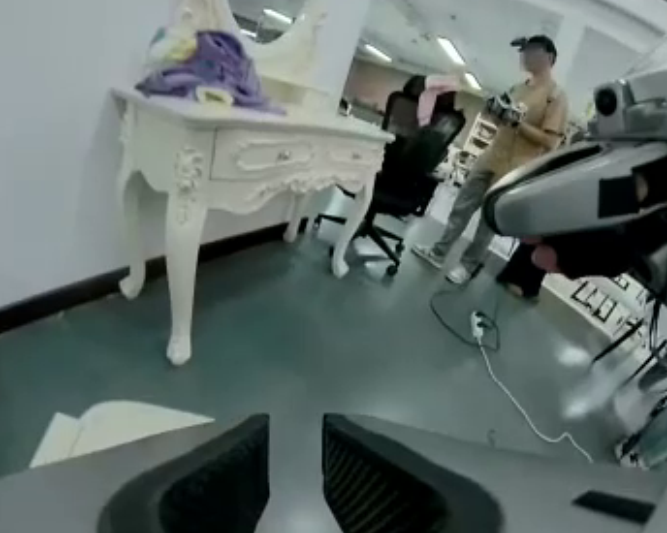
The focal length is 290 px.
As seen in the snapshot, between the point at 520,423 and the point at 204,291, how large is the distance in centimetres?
154.1

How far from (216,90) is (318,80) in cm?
90.2

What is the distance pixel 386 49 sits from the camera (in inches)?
167.97

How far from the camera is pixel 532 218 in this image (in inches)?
5.55

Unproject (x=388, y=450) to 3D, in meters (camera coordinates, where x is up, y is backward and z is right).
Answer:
(-0.050, -0.072, 0.016)

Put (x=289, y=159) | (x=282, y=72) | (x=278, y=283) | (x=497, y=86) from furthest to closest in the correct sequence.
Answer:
(x=497, y=86) → (x=278, y=283) → (x=282, y=72) → (x=289, y=159)

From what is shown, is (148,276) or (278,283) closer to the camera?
(148,276)

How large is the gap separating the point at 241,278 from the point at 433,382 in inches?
38.97

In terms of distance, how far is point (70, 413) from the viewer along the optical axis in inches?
22.75

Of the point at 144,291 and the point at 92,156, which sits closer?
the point at 92,156

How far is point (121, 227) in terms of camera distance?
87.9 centimetres

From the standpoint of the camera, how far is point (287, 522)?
606 mm

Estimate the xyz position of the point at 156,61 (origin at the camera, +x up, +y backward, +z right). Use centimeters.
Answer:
(51.6, -55.6, -42.0)

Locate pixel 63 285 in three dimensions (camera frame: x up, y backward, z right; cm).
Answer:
(-6.6, -78.3, -95.3)

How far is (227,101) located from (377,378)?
106.2 centimetres

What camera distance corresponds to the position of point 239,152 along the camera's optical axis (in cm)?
61.9

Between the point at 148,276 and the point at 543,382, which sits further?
the point at 543,382

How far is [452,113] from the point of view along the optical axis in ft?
5.630

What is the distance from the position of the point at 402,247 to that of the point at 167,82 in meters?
1.850

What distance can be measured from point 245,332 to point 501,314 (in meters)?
1.740

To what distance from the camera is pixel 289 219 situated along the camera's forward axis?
171.0cm

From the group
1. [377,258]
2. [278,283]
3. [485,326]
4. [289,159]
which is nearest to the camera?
[289,159]

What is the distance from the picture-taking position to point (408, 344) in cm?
136.3
